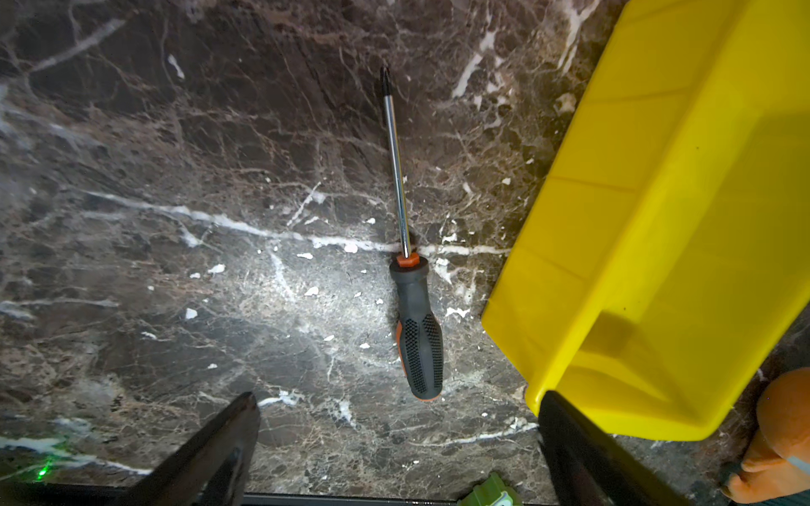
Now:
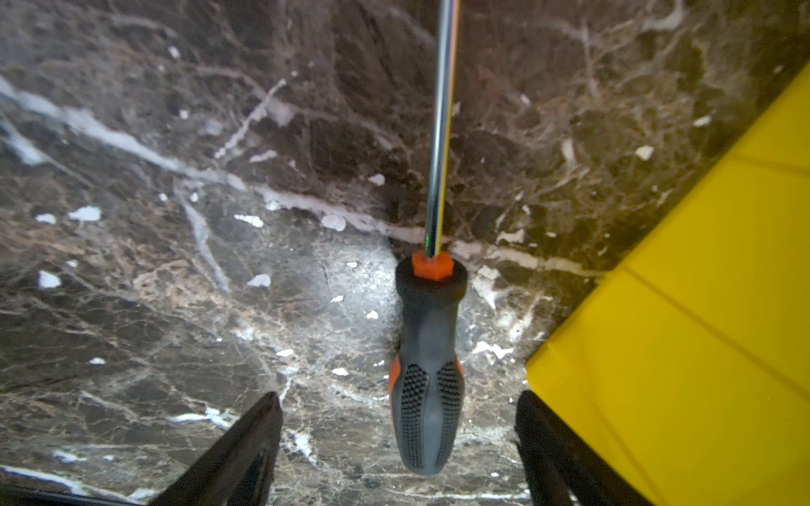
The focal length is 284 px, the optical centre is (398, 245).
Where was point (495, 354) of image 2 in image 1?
[459, 315]
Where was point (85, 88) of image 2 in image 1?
[224, 203]
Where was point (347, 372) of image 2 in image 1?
[369, 345]
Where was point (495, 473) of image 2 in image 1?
[484, 413]
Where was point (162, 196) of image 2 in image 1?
[259, 251]
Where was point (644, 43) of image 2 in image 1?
[487, 134]
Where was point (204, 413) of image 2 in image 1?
[278, 395]
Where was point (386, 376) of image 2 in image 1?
[394, 343]
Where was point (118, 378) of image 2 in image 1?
[224, 377]
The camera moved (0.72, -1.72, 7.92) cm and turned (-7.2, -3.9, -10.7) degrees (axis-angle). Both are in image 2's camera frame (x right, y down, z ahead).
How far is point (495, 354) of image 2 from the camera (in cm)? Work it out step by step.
Match in image 1: (459, 315)
Lens distortion: small
Without the rotation = (459, 315) rotated by (7.2, 3.9, 10.7) degrees = (467, 291)
Parallax in y = 291 - 354 = -63 px
Pixels from centre = 291 - 245 = 46 px
Depth = (focal length · move down - pixels from centre · move ahead) / parallax = (284 · (-1.72) - 46 · 7.92) / (-63) = (-488.48 - 364.32) / (-63) = -852.8 / (-63) = 13.5 cm
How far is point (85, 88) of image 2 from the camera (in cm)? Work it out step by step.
Match in image 1: (224, 203)
Lens distortion: small, but non-square pixels can throw off triangulation
Estimated depth ≈ 7.5 cm
